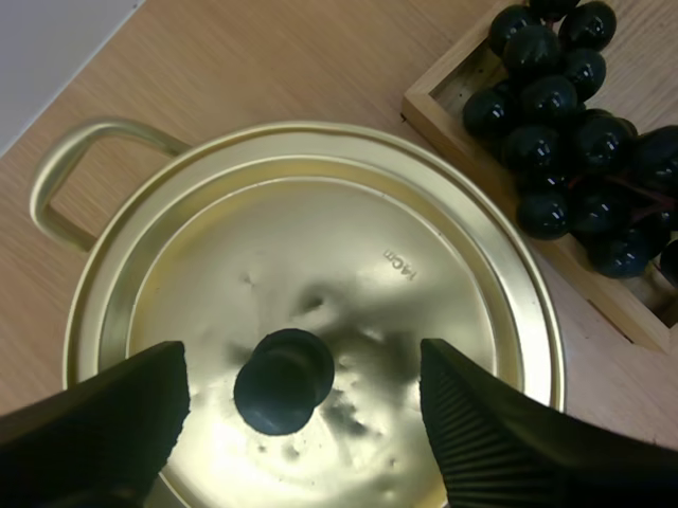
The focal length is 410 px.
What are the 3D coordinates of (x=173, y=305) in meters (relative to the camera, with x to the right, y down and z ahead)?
(-0.064, 0.019, 0.151)

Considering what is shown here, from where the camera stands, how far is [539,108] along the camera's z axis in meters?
0.15

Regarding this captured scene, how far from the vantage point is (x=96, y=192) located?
23.0cm

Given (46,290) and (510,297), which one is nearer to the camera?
(510,297)

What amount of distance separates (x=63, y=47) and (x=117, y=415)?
23.2 centimetres

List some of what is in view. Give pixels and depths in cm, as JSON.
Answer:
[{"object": "lid", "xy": [339, 253], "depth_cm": 14.3}, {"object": "knob", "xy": [283, 381], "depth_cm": 11.3}]

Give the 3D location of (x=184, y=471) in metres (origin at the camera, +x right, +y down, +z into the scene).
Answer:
(-0.059, 0.080, 0.149)

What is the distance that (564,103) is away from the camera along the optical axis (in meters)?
0.15

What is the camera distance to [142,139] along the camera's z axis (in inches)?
5.62

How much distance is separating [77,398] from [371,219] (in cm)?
9.8

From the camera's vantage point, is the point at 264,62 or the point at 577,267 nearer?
the point at 577,267

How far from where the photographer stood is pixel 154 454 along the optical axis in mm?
96

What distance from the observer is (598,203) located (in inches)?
6.16

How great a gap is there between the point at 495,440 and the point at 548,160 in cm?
11.2

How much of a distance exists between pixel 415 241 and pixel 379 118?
0.319 ft

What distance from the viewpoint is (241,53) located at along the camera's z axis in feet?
0.73

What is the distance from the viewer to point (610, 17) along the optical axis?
16.6 centimetres

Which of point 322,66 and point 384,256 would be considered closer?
point 384,256
